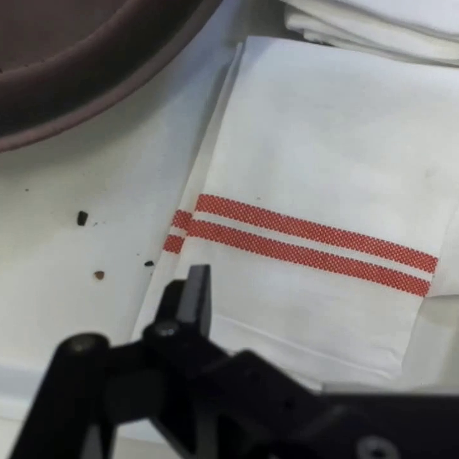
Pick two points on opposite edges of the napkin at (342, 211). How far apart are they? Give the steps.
Physical size ≈ 13.6 cm
Opposite edges: (209, 165), (443, 246)
Size in the image = √((443 - 209)² + (246 - 165)²) = 248 px
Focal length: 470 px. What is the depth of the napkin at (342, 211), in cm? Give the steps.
Depth = focal length × physical size / size in the image = 470 × 13.6 / 248 = 25.8 cm
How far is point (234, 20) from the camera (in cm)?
25.5
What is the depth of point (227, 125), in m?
0.250
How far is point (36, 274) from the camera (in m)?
0.256
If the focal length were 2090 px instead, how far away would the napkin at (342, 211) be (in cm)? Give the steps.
Depth = focal length × physical size / size in the image = 2090 × 13.6 / 248 = 114.6 cm
